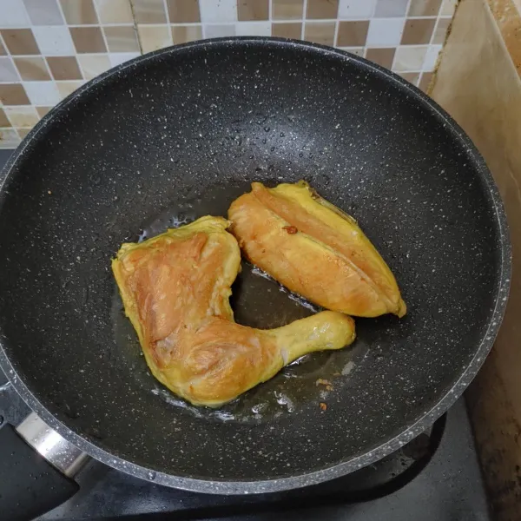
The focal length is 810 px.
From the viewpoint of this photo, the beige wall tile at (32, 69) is 65.1 cm away.
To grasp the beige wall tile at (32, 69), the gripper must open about 2.1 cm.
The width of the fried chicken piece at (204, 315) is 11.0 cm.
